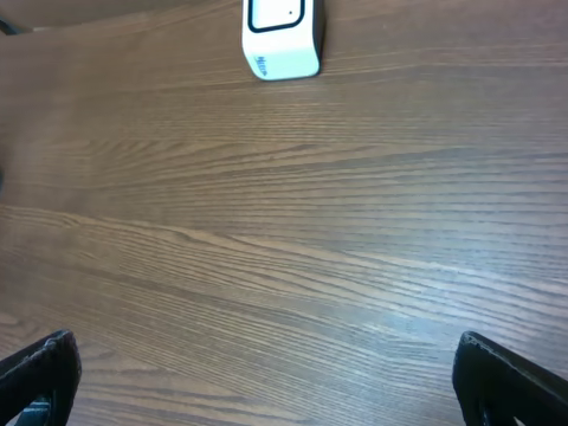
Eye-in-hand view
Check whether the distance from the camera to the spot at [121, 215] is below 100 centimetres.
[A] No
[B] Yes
[B] Yes
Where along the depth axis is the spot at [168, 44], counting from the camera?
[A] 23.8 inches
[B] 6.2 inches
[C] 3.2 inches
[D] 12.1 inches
[A] 23.8 inches
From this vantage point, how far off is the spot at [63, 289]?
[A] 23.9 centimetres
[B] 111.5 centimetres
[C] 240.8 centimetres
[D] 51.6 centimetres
[D] 51.6 centimetres
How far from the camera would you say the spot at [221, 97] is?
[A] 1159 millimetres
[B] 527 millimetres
[B] 527 millimetres
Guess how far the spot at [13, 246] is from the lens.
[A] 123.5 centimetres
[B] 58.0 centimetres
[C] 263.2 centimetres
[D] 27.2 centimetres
[B] 58.0 centimetres
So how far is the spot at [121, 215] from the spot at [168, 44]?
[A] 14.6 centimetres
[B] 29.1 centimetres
[B] 29.1 centimetres
